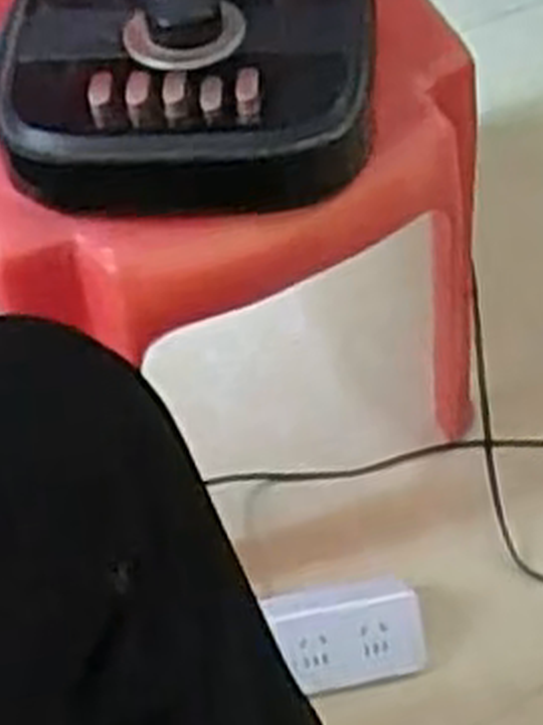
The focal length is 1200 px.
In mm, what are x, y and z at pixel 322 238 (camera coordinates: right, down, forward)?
(27, -64, 633)

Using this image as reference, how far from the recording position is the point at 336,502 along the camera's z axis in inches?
34.92

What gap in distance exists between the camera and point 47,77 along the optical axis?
2.004ft

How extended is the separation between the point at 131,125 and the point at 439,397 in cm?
40.8

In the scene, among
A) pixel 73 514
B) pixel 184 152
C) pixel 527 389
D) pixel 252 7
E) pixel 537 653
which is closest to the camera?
pixel 73 514

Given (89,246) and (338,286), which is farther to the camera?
(338,286)

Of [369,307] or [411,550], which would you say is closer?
[411,550]

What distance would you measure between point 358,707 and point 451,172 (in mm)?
368

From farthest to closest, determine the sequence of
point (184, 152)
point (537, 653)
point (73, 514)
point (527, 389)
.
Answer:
point (527, 389)
point (537, 653)
point (184, 152)
point (73, 514)

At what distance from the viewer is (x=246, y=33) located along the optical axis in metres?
0.63

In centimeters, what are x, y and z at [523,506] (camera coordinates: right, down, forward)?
(18.7, 10.7, 87.5)

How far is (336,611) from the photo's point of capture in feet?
2.59

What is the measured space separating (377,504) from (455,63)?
1.092ft

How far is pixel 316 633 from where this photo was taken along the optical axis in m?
0.79

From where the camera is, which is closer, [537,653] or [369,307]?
[537,653]

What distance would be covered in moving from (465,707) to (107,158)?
443 mm

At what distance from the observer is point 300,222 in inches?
24.46

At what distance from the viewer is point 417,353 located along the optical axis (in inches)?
36.85

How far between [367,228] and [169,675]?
283 millimetres

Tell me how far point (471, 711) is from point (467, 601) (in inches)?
3.24

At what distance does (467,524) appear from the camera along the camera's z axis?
0.87m

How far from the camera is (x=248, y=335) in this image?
0.97m

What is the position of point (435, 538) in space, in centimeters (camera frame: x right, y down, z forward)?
(12.0, 12.9, 86.6)
